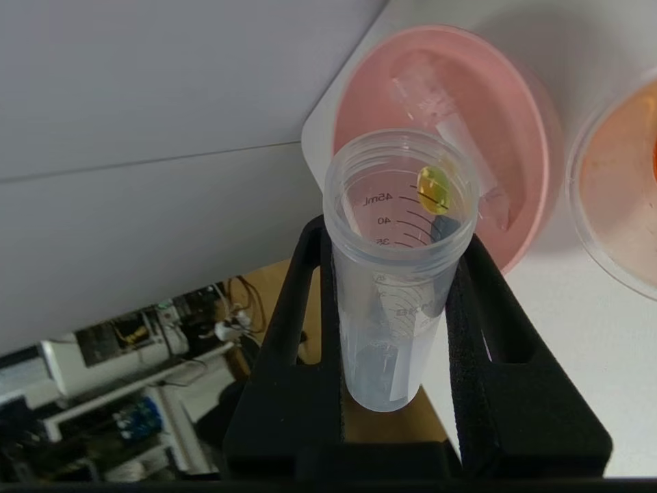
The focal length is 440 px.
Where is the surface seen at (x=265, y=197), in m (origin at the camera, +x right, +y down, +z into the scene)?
(-0.079, -0.062, 0.564)

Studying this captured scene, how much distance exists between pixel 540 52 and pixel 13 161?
1.129 feet

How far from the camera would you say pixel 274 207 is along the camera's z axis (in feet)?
2.00

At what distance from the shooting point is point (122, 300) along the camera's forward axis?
659 millimetres

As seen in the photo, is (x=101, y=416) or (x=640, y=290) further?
(x=101, y=416)

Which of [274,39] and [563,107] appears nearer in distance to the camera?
[563,107]

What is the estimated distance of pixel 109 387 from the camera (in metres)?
2.56

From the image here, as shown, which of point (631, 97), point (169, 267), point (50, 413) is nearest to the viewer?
point (631, 97)

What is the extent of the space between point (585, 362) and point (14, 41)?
1.230 ft

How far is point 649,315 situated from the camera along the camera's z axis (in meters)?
0.24

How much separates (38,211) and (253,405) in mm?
371

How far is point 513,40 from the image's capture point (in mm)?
260

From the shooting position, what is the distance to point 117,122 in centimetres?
31.4

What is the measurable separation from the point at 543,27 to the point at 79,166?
1.087 ft

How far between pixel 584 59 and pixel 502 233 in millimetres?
104

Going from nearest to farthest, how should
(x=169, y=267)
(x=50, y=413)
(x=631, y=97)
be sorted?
(x=631, y=97) → (x=169, y=267) → (x=50, y=413)

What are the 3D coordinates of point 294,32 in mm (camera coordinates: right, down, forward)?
(-24, -151, 311)

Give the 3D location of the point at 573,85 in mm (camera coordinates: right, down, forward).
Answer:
(139, -92, 242)

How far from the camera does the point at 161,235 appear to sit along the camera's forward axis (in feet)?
1.69

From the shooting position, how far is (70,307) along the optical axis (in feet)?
1.93

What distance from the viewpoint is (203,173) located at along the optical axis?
437 mm

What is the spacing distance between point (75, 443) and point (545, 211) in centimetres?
300.1

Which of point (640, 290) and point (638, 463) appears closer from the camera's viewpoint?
point (640, 290)
